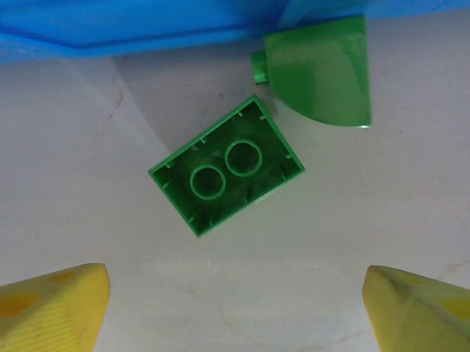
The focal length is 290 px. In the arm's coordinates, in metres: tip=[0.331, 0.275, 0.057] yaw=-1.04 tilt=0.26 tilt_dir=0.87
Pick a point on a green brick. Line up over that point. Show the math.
Green brick: at (227, 167)
Spot straight below the gripper: (245, 230)
Gap right in the picture ≈ -0.005 m
Gap up in the picture ≈ 0.033 m
Picture right, in the arm's axes = (cos(yaw), sin(yaw)) = (cos(-1.04), sin(-1.04)) = (0.506, -0.862)
Picture up, in the arm's axes = (-sin(yaw), cos(yaw)) = (0.862, 0.506)
Move = gap right * picture right + gap up * picture up = -0.005 * (0.506, -0.862) + 0.033 * (0.862, 0.506) = (0.026, 0.021) m
New position = tip + move = (0.331, 0.275) + (0.026, 0.021) = (0.357, 0.296) m
Length of the move = sqrt(0.026^2 + 0.021^2) = 0.033 m
Lined up before the move (within 0.02 m)? 0.033 >= 0.02, so no
